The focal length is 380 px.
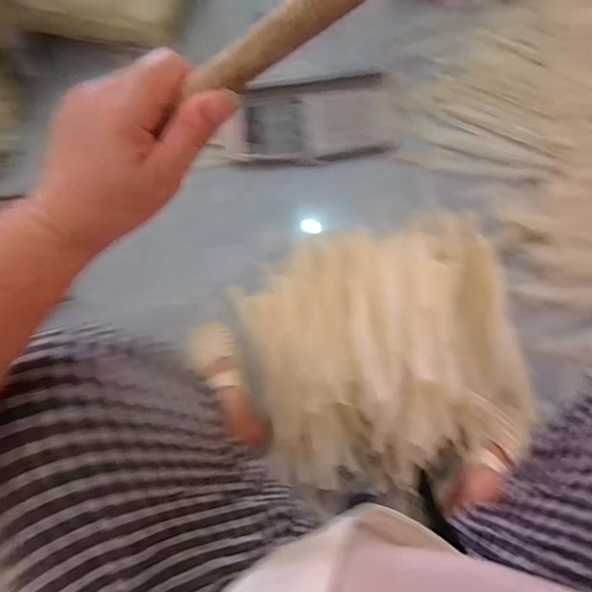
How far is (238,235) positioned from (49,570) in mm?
617

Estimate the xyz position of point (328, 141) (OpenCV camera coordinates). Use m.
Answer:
(0.068, -0.307, 0.754)

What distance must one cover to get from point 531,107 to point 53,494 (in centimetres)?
98.7

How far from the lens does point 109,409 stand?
25.6 centimetres

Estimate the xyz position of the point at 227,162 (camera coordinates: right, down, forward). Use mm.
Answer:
(-133, -264, 763)

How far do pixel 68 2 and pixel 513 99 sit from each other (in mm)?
918

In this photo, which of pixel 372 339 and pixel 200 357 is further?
pixel 200 357

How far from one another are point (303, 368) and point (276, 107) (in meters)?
0.508

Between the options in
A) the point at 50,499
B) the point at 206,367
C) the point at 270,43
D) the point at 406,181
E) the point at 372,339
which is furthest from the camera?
the point at 406,181

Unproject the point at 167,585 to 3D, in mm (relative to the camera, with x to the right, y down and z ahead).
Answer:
(-87, 199, 263)

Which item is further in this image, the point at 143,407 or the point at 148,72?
the point at 143,407

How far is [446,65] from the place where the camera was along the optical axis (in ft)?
2.680

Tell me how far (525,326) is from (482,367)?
0.167m

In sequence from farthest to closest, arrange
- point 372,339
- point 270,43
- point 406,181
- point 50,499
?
point 406,181, point 372,339, point 50,499, point 270,43

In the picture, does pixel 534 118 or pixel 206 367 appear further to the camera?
pixel 534 118

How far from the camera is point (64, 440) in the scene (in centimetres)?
24.0

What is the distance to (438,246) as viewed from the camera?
0.667 m

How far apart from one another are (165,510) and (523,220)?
29.64 inches

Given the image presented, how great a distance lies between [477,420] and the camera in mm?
596

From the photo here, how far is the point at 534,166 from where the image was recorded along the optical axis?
730 millimetres

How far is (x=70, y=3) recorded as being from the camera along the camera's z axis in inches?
30.31

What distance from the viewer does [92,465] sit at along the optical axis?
0.804ft

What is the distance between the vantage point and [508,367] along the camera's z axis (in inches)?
24.15
